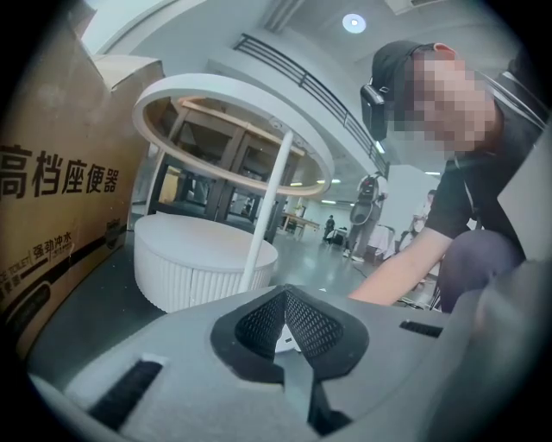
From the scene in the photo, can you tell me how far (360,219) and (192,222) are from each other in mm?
2101

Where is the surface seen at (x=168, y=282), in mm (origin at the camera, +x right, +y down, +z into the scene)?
(-207, 114, 185)

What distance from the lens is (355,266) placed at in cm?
153.3

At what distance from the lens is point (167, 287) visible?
18.6 centimetres

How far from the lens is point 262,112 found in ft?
0.400

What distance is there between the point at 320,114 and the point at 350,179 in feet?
9.374

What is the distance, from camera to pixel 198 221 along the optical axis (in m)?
0.497

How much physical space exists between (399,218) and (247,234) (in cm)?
509.7

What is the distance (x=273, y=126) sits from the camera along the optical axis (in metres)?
0.141

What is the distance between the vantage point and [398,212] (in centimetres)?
358.1

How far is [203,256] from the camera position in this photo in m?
0.231

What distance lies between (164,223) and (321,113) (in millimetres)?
3169

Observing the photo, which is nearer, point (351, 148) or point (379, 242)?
point (379, 242)

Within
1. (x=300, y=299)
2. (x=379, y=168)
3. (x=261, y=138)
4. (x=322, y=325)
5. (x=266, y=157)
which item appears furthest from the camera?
(x=379, y=168)

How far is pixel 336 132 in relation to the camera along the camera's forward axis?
8.138ft

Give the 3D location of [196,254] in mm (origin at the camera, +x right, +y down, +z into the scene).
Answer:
(-167, 65, 230)

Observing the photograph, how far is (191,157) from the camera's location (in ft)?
1.596

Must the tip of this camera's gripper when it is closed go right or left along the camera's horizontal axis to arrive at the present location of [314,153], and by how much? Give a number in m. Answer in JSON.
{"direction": "right", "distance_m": 0.043}

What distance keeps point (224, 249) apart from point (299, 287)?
0.866 feet

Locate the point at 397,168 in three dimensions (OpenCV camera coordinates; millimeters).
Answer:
(4603, -2086, 3888)

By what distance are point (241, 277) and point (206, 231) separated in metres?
0.250

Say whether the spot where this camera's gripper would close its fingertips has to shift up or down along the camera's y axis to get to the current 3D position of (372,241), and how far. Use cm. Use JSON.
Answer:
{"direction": "down", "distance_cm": 27.8}

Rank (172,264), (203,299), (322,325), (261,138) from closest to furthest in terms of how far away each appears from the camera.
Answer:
(322,325) → (172,264) → (203,299) → (261,138)

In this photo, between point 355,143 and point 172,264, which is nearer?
point 172,264

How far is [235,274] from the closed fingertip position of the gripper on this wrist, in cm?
15.9

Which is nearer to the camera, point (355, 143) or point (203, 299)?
point (203, 299)

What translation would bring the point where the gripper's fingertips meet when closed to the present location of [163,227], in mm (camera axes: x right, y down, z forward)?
(-323, -38, 173)
